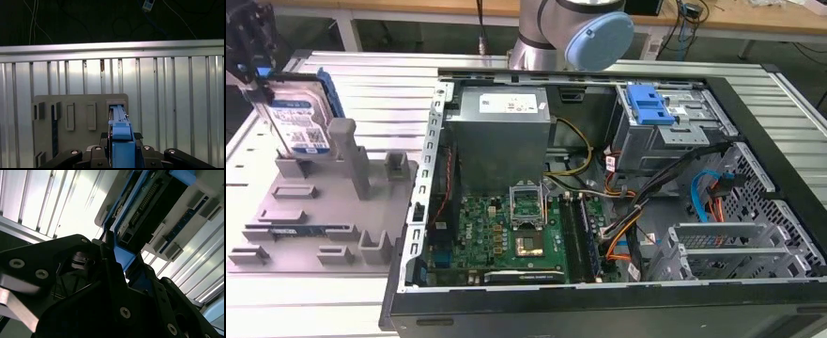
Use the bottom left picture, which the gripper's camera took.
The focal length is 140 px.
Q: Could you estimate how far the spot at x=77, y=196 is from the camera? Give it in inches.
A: 10.9
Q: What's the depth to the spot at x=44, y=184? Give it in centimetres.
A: 26.6
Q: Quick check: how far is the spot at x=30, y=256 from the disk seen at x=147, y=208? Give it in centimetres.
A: 8.5
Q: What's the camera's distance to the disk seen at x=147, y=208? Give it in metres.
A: 0.105
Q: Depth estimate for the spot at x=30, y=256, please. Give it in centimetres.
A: 7.1
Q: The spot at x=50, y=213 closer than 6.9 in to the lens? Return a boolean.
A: false
